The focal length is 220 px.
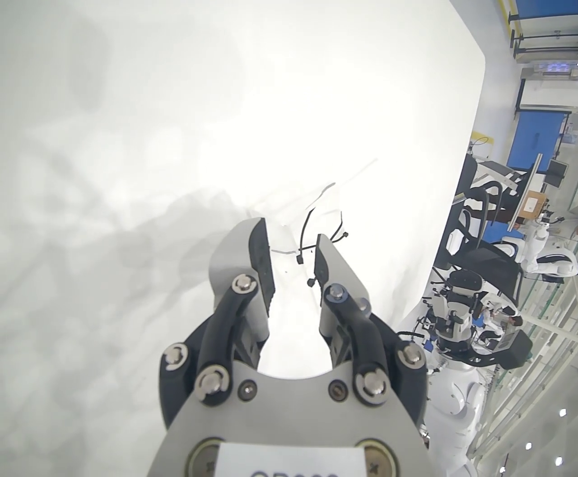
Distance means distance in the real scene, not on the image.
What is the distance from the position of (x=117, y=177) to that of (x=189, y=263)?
59mm

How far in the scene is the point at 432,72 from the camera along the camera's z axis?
0.828 ft

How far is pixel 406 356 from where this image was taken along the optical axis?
6.9cm

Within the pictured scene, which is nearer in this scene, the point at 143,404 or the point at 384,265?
the point at 143,404

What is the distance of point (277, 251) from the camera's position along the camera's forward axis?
0.179 metres

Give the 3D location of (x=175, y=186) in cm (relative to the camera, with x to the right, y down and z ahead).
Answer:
(-6.4, -2.8, 11.4)

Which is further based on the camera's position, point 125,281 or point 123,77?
point 125,281

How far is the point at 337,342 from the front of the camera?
0.082 metres

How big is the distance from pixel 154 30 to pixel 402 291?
0.516 meters

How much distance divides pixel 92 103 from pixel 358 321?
0.137 metres

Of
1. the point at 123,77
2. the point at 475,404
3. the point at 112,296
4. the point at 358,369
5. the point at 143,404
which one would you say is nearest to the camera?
the point at 358,369

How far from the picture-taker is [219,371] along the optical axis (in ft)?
0.200

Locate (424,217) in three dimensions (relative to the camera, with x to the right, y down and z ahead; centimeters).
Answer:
(24.7, -3.9, 40.5)

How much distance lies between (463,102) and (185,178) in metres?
0.480

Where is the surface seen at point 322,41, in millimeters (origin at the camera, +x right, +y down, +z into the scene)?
(19, -135, 142)

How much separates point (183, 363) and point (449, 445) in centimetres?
67.2

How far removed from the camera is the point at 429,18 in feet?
0.697

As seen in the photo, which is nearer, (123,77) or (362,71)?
(123,77)

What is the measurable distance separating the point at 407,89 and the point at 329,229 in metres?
0.176

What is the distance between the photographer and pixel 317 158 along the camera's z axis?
0.575 ft

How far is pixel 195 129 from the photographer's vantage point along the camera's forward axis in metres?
0.111

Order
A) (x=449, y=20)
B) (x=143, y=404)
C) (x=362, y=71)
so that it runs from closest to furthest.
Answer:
(x=143, y=404) → (x=362, y=71) → (x=449, y=20)

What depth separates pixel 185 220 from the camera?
123mm
